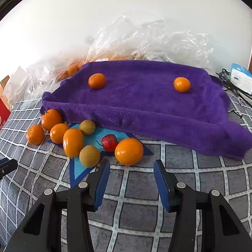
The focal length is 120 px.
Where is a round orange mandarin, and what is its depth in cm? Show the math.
Pixel: (129, 149)
Opposite edges: (117, 160), (141, 142)
Apparent size = √((141 - 117)² + (160 - 142)²) = 30 px
Actual size ≈ 3.3 cm
Distance = focal length · actual size / apparent size = 120 · 3.3 / 30 = 13.2 cm
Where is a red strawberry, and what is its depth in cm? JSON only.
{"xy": [109, 143], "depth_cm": 14.2}
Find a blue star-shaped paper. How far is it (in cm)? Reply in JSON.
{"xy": [78, 170], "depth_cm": 13.8}
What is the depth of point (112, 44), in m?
0.323
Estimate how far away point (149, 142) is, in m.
0.158
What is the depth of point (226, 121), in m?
0.117
